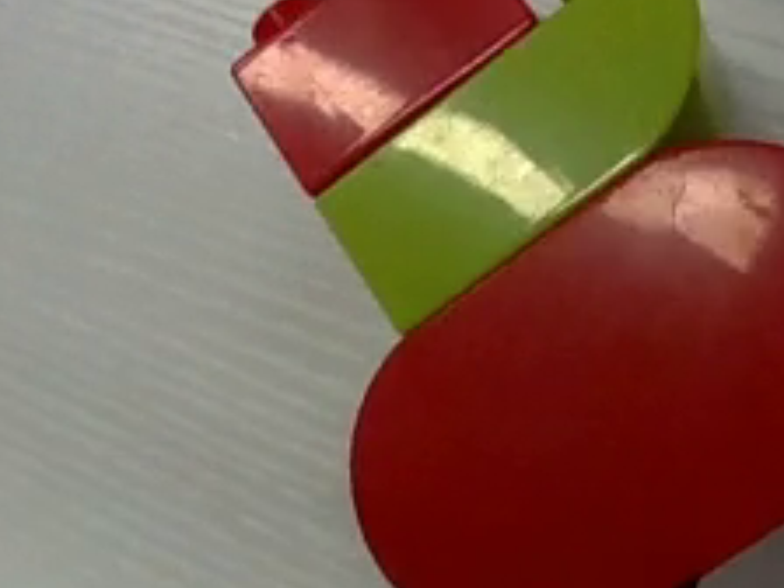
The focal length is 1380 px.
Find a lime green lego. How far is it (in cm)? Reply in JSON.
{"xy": [586, 92], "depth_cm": 14.5}
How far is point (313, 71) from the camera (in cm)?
15.4
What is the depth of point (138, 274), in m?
0.20
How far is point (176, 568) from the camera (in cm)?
19.3
